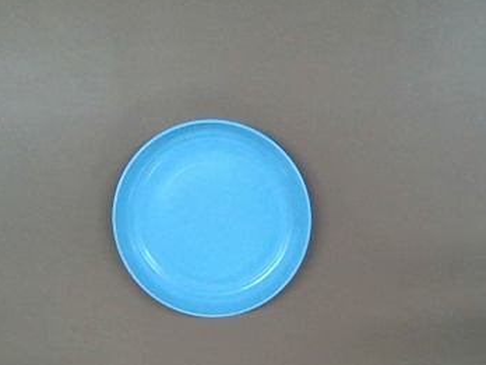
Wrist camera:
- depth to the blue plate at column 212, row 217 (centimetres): 56
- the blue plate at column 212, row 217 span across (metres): 0.20
